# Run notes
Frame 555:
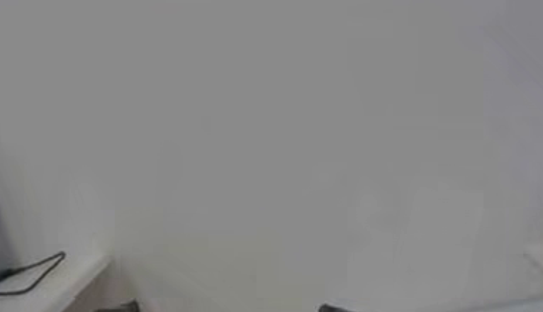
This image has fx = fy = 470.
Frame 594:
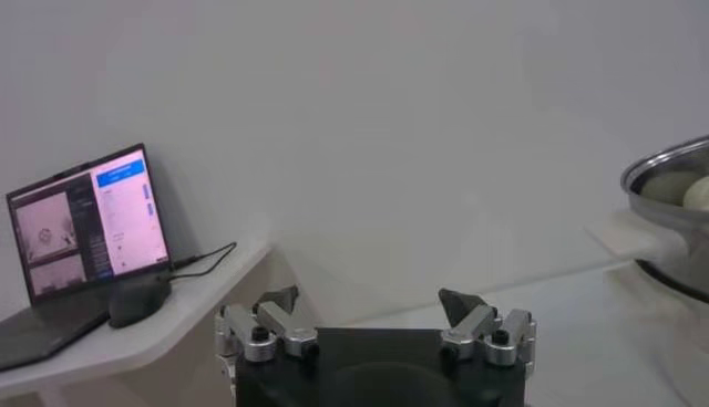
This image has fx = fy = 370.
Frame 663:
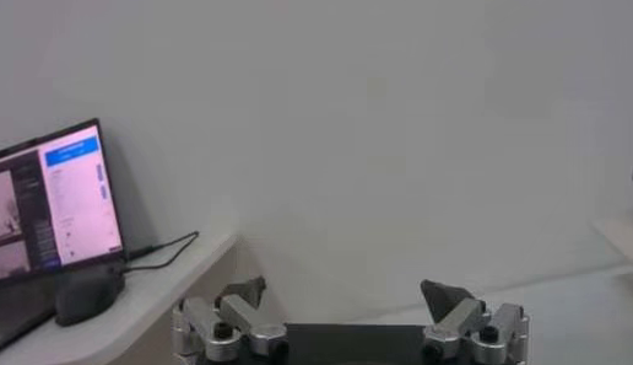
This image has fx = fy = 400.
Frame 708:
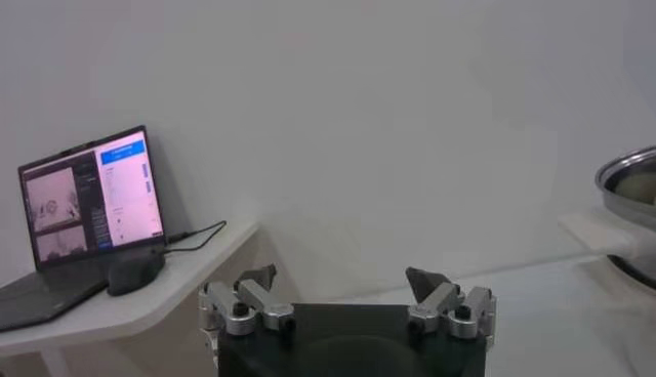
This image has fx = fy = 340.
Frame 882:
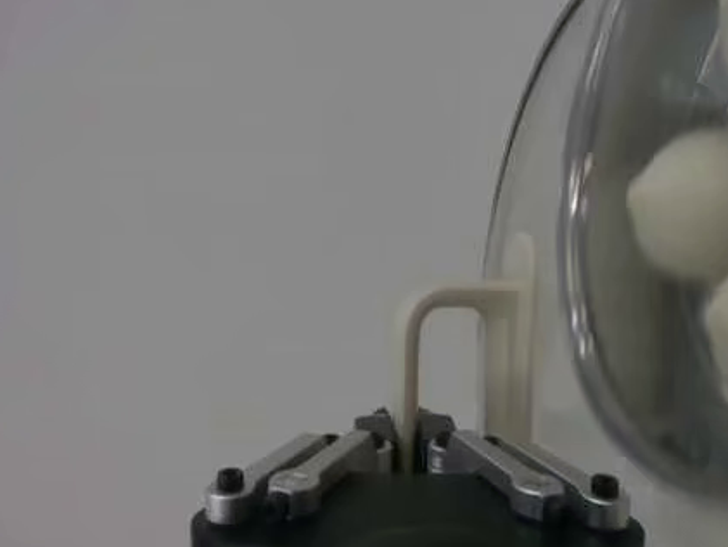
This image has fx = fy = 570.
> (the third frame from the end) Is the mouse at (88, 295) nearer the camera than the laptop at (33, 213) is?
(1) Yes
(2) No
(1)
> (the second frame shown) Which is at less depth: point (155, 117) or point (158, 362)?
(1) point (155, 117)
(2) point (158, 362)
(1)
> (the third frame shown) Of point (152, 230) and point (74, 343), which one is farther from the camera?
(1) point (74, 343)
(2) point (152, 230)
(2)
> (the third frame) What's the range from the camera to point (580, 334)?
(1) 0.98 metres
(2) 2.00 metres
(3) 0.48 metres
(3)
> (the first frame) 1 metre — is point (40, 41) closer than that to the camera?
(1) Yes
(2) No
(1)
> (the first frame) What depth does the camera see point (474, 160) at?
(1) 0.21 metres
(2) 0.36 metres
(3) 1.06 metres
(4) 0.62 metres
(4)
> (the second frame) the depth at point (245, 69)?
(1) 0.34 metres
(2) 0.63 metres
(2)
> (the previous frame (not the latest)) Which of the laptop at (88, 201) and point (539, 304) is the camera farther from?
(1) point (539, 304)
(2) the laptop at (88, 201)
(2)
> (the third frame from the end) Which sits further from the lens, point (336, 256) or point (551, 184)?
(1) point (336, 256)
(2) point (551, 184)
(1)
